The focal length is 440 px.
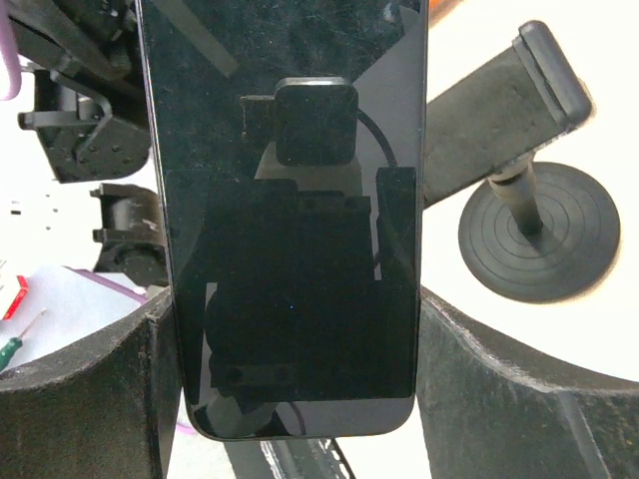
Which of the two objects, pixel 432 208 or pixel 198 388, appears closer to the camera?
pixel 198 388

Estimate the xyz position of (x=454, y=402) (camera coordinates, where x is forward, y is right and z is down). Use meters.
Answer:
(0.099, 0.031, 0.037)

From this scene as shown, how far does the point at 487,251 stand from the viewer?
34.9 centimetres

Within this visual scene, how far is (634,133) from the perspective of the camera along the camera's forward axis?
329mm

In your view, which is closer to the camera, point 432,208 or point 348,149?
point 348,149

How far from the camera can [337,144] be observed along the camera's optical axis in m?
0.114

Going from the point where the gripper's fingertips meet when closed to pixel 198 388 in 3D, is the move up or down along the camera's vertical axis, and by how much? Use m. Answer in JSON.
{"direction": "down", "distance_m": 0.028}

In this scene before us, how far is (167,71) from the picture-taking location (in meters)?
0.107

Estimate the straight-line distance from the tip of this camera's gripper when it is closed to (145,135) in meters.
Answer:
0.186

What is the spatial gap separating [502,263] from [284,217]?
269 mm

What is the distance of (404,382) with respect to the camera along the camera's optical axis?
134mm

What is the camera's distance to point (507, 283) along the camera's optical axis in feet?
1.105

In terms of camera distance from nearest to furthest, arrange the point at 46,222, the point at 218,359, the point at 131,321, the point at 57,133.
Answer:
1. the point at 131,321
2. the point at 218,359
3. the point at 57,133
4. the point at 46,222

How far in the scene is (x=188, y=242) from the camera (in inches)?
4.68

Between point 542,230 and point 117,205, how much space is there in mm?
369

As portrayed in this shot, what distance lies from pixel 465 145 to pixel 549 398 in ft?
0.411

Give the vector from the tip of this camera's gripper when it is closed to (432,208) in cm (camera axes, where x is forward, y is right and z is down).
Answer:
(24.7, 10.9, -4.6)

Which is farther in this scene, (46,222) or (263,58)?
(46,222)

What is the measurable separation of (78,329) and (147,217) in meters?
0.327

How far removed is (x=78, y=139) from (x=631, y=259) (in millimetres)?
383

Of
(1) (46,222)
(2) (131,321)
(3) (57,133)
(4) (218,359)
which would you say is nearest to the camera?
(2) (131,321)

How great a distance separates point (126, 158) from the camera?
0.943 feet

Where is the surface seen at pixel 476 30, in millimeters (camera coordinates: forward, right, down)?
(419, 149, -199)

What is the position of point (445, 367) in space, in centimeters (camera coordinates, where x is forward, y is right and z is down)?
(10.6, 3.1, 3.1)

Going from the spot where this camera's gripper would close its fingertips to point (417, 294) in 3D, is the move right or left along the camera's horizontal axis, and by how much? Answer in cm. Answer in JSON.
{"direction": "right", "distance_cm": 3.5}

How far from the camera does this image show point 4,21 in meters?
0.207

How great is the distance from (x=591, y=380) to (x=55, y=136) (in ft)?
0.975
